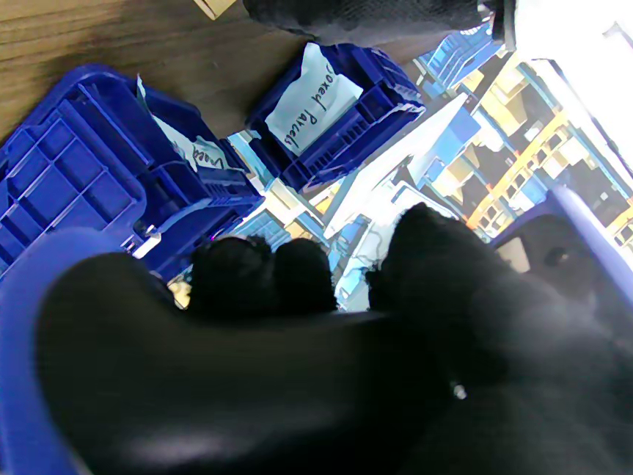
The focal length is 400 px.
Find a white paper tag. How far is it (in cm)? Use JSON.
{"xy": [322, 94], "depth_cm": 54.1}
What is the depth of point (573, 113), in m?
1.089
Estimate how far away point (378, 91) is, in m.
0.522
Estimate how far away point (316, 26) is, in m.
0.251
